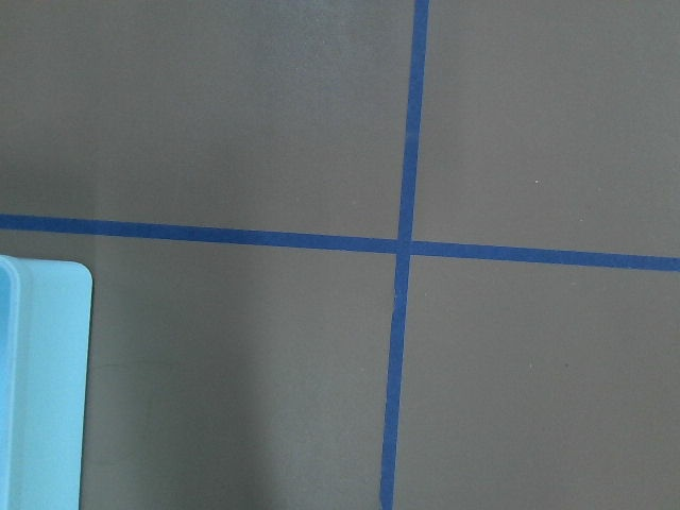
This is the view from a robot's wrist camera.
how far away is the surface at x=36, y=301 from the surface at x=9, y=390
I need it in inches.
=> Somewhere around 1.8 inches.
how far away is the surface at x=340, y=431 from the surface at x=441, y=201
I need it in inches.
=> Somewhere around 7.2 inches.
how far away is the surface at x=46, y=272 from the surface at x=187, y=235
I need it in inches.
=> Somewhere around 3.8 inches.
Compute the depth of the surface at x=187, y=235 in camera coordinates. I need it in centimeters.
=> Depth: 34.7 centimeters.
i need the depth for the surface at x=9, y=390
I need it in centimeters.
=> It's roughly 23.5 centimeters from the lens.
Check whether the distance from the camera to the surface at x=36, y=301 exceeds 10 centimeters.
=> Yes.
